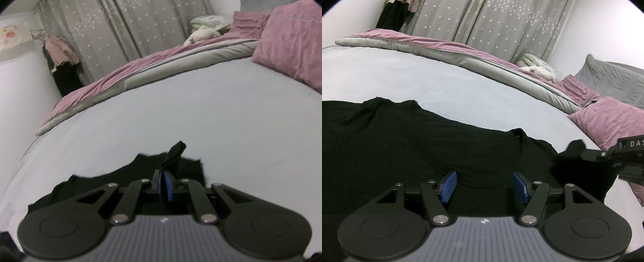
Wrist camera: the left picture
Question: How far does the black T-shirt seen at x=117, y=175 lie from the point of view of this shot?
Answer: Somewhere near 286 mm.

Question: Does point x=181, y=11 or point x=248, y=76 sit farther from the camera?
Answer: It's point x=181, y=11.

Question: What's the range from the camera to point x=264, y=147?
Answer: The depth is 212 mm.

Question: What's the 3D distance the black T-shirt seen at x=117, y=175 to point x=248, y=76?
Answer: The distance is about 498 mm.

Question: Nearer to camera: point x=204, y=21, or point x=256, y=136?
Answer: It's point x=256, y=136.

Question: What's the distance from my viewpoint to point x=101, y=132?
Answer: Point x=101, y=132 sits about 484 mm away.

Question: Give me the depth of point x=83, y=53.
Answer: 1815 mm.

Question: Measure how far point x=181, y=11 and point x=101, y=132 are from each other.
Answer: Looks like 2056 mm.

